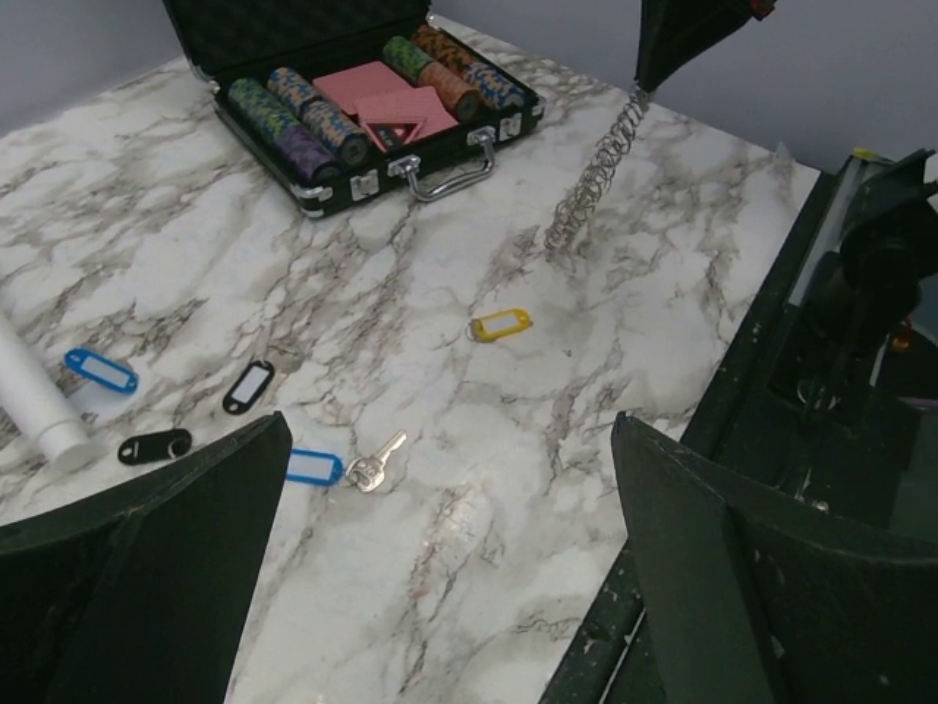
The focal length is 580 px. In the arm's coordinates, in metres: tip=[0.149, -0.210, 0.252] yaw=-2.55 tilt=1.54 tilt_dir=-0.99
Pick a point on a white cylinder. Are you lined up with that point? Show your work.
White cylinder: at (37, 404)
Spot straight below the gripper: (429, 639)
Error right in the picture ≈ -0.264 m
Error up in the picture ≈ 0.130 m
Picture right, in the arm's axes = (cos(yaw), sin(yaw)) = (cos(-2.55), sin(-2.55)) = (-0.830, -0.558)
Picture up, in the arm's axes = (-sin(yaw), cos(yaw)) = (0.558, -0.830)
Move = error right × picture right + error up × picture up = -0.264 × (-0.830, -0.558) + 0.130 × (0.558, -0.830) = (0.292, 0.039) m
Goal = tip + move = (0.149, -0.210) + (0.292, 0.039) = (0.441, -0.171) m
Length of the move = √(0.292² + 0.039²) = 0.295 m
Lined up (within 0.02 m)? 0.295 ≥ 0.02, so no
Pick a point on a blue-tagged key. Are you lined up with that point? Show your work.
Blue-tagged key: at (315, 467)
Spot straight below the gripper: (429, 639)
Error right in the picture ≈ -0.082 m
Error up in the picture ≈ 0.106 m
Picture right, in the arm's axes = (cos(yaw), sin(yaw)) = (cos(-2.55), sin(-2.55)) = (-0.830, -0.558)
Picture up, in the arm's axes = (-sin(yaw), cos(yaw)) = (0.558, -0.830)
Move = error right × picture right + error up × picture up = -0.082 × (-0.830, -0.558) + 0.106 × (0.558, -0.830) = (0.127, -0.042) m
Goal = tip + move = (0.149, -0.210) + (0.127, -0.042) = (0.276, -0.252) m
Length of the move = √(0.127² + (-0.042)²) = 0.134 m
Lined up (within 0.02 m)? 0.134 ≥ 0.02, so no
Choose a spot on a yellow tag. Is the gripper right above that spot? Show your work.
Yellow tag: at (501, 323)
Spot straight below the gripper: (429, 639)
Error right in the picture ≈ 0.050 m
Error up in the picture ≈ 0.241 m
Picture right, in the arm's axes = (cos(yaw), sin(yaw)) = (cos(-2.55), sin(-2.55)) = (-0.830, -0.558)
Picture up, in the arm's axes = (-sin(yaw), cos(yaw)) = (0.558, -0.830)
Move = error right × picture right + error up × picture up = 0.050 × (-0.830, -0.558) + 0.241 × (0.558, -0.830) = (0.093, -0.228) m
Goal = tip + move = (0.149, -0.210) + (0.093, -0.228) = (0.242, -0.438) m
Length of the move = √(0.093² + (-0.228)²) = 0.246 m
Lined up (within 0.02 m)? 0.246 ≥ 0.02, so no
